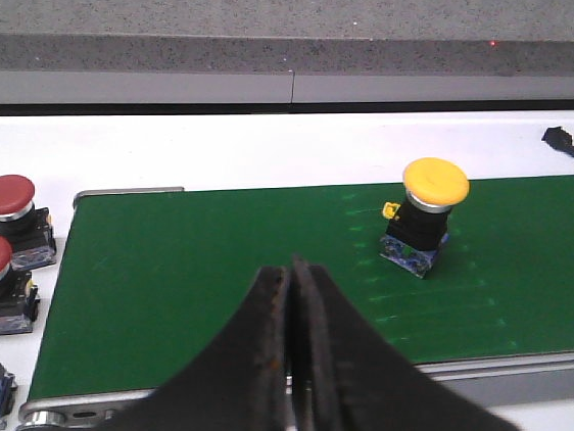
From where the picture was taken, the surface at <562, 273> is about 344 millimetres away.
From where the picture was taken, the surface at <500, 298> is about 328 millimetres away.
From where the picture was taken, the surface at <371, 205> is about 378 millimetres away.
From where the picture was taken, the surface at <142, 310> is about 309 millimetres away.
From where the picture was taken, the surface at <437, 247> is about 326 millimetres away.
From where the picture was taken, the surface at <178, 105> is about 553 millimetres away.
